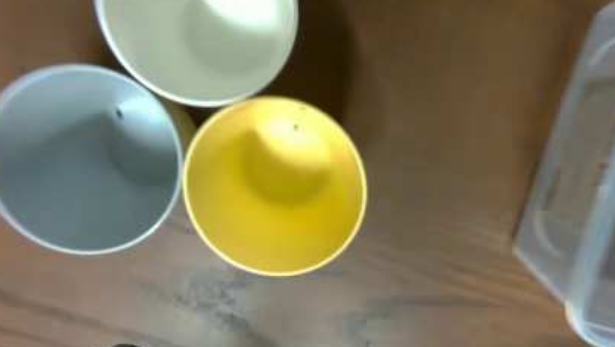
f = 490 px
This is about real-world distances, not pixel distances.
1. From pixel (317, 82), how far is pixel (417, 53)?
~0.060m.
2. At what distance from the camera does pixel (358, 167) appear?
~0.210m.
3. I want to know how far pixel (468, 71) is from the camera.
~0.284m.
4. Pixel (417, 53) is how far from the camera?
~0.283m.
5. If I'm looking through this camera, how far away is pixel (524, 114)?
~0.287m.
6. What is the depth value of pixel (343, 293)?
~0.306m.
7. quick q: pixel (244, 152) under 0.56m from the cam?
Yes.
